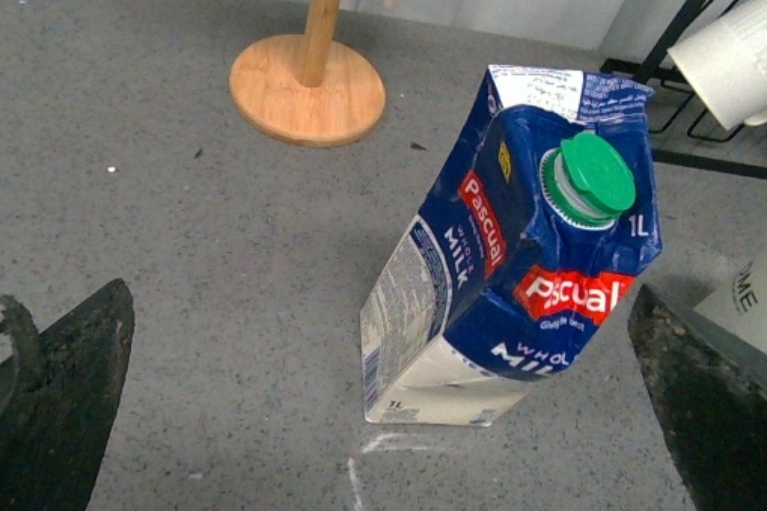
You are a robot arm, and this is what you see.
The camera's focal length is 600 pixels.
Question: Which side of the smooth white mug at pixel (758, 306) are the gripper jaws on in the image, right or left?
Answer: left

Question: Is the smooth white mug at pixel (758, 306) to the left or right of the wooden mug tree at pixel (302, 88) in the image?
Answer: right

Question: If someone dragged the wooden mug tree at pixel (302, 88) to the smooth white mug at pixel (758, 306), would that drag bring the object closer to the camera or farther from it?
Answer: closer

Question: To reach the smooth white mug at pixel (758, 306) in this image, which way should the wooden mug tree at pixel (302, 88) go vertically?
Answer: down

